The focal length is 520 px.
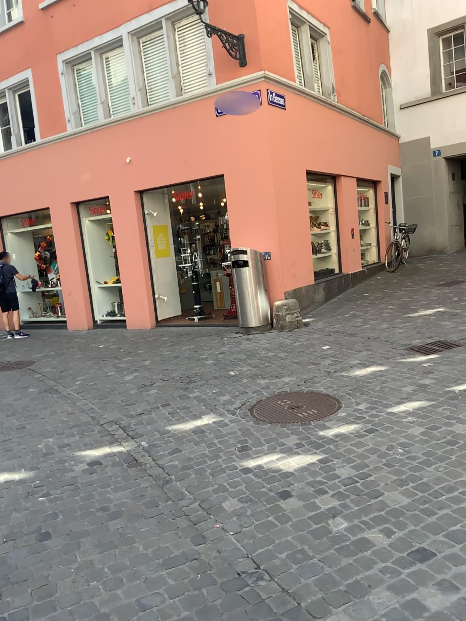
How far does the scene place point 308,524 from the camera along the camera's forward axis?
250cm

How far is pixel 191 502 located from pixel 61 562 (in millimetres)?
749

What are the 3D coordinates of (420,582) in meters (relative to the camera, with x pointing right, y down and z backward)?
(0.72, 1.06, -2.00)

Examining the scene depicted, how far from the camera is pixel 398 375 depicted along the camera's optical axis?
4.57 meters

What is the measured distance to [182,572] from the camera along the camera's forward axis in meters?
2.23

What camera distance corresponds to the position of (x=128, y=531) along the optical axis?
2.61m

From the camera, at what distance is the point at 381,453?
3.12m

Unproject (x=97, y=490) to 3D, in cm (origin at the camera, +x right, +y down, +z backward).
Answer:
(-83, 109, -312)

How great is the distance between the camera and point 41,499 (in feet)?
10.0

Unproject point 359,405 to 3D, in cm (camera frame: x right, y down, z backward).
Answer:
(98, 75, -403)

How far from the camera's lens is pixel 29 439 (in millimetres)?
4176

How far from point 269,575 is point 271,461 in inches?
44.4

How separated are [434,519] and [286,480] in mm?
870

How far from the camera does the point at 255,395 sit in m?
4.71

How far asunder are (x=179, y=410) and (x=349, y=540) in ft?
8.05

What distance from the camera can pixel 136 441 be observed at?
3.90 m
